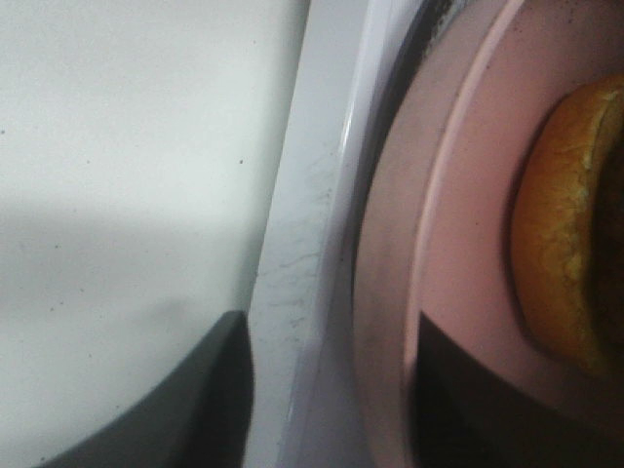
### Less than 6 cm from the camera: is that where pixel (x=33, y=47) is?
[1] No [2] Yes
1

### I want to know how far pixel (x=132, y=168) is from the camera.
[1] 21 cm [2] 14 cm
2

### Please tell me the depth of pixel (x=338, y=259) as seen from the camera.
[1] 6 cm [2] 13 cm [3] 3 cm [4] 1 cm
2

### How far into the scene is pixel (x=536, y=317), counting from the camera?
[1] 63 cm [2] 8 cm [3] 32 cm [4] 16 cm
4

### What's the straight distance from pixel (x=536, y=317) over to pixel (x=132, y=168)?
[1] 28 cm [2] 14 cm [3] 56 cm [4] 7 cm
2

